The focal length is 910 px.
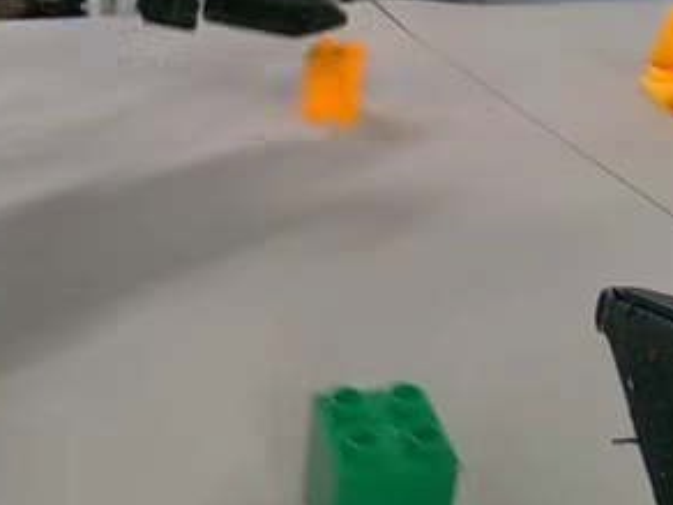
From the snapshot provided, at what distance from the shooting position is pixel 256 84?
593mm

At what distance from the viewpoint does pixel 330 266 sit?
385 mm

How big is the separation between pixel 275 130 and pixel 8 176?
0.15m

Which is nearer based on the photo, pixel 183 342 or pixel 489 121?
pixel 183 342

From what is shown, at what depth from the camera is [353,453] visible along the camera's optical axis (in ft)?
0.73

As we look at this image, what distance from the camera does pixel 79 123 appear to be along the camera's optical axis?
50.9 centimetres

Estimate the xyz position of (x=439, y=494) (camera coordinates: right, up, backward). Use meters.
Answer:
(0.025, -0.061, -0.232)

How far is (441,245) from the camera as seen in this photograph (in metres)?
0.41

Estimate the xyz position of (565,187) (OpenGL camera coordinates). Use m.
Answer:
(0.117, 0.034, -0.482)

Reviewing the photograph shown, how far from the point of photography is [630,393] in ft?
0.34

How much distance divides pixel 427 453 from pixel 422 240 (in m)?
0.20

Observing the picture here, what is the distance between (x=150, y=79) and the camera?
58.8cm

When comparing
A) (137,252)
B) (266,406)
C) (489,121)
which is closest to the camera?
(266,406)

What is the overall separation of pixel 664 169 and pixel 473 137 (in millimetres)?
105

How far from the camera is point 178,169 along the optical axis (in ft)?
1.51

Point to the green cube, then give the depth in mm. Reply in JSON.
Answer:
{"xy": [381, 476], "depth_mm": 224}

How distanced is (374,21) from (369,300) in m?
0.46

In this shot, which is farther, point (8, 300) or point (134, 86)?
point (134, 86)
